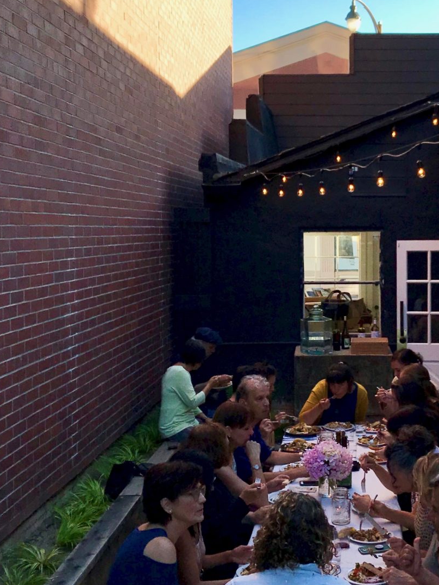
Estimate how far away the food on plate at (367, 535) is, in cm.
420.7
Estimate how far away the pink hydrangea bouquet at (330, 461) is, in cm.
464.5
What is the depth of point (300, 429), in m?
6.402
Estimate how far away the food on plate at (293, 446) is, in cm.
603.1
